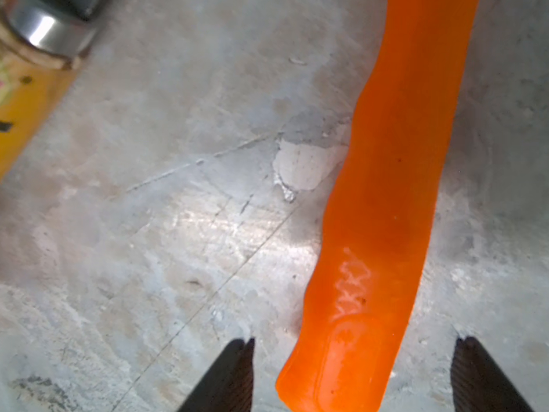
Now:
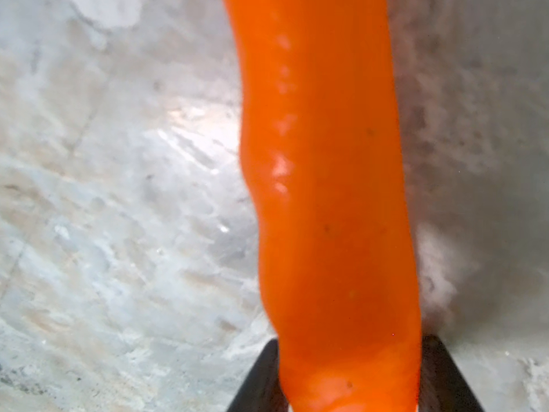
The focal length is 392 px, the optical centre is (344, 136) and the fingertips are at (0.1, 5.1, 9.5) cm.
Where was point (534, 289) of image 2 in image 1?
[543, 357]
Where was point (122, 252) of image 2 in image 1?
[256, 331]
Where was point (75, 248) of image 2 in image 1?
[222, 328]
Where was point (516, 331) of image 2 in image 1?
[534, 391]
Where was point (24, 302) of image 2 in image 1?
[162, 374]
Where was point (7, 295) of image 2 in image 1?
[150, 368]
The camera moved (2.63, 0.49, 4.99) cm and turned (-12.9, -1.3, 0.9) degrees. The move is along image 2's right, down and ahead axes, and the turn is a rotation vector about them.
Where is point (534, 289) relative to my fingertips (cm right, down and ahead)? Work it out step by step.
In image 1: (543, 357)
Lens distortion: small, but non-square pixels can throw off triangulation
Depth ≈ 7.9 cm
Right of the camera ≈ 3.8 cm
Down from the camera ≈ 2.9 cm
Offset = (right, down, depth) - fingertips = (3.8, 2.9, 7.9) - (0.1, 5.1, 9.5) = (3.7, -2.2, -1.6) cm
Is that point where the fingertips would close? no
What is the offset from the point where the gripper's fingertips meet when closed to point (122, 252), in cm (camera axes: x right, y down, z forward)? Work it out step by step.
In image 1: (256, 331)
Lens distortion: small
Without the rotation = (256, 331) rotated by (12.9, 1.3, -0.9) degrees = (274, 231)
Shift in x = 274 - 122 = 152 px
Pixels from centre = 274 - 344 = -70 px
Depth = (focal length × move right - pixels from centre × move ahead) / shift = (392 × 2.63 - (-70) × 4.99) / 152 = (1030.96 - (-349.3)) / 152 = 1380.26 / 152 = 9.1 cm
Right of the camera ≈ -5.2 cm
Down from the camera ≈ 2.5 cm
Offset = (right, down, depth) - fingertips = (-5.2, 2.5, 9.1) - (0.1, 5.1, 9.5) = (-5.3, -2.6, -0.4) cm
Is that point where the fingertips would close? no
